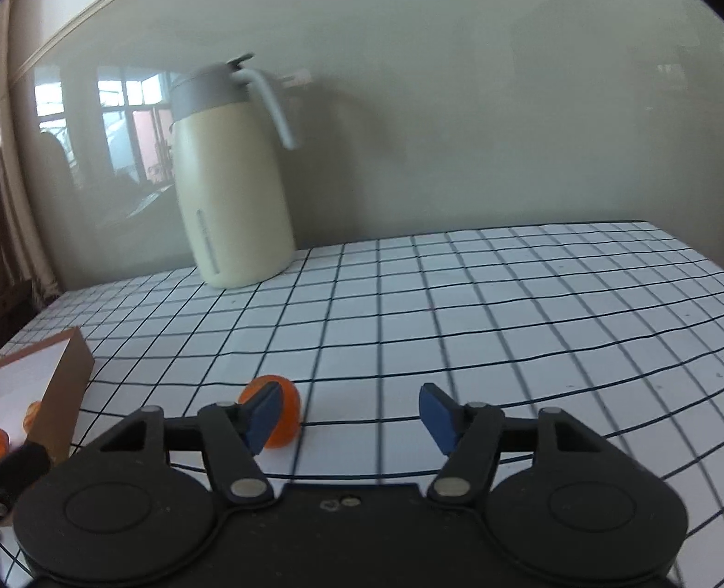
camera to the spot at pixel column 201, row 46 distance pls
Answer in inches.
14.9
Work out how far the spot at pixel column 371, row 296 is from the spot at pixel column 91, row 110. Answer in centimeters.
59.7
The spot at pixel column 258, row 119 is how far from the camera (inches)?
13.8
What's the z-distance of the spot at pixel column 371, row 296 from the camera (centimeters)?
33.4
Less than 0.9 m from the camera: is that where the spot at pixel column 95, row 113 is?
yes
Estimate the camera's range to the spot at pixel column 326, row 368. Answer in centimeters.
24.6
